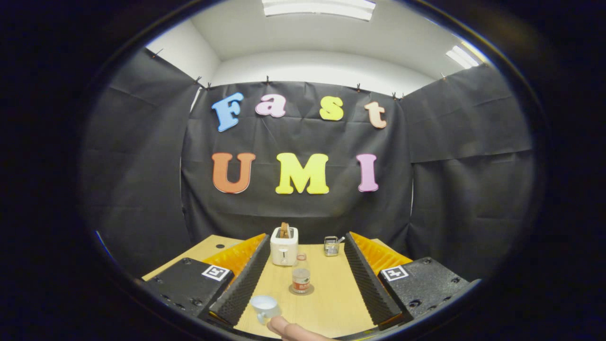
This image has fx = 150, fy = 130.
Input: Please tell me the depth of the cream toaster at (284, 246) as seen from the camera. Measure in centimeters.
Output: Approximately 58.5 centimeters
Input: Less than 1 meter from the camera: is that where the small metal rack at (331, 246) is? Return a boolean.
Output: True
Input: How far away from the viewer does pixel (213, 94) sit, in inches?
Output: Approximately 41.3 inches
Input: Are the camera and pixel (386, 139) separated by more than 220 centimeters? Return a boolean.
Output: False
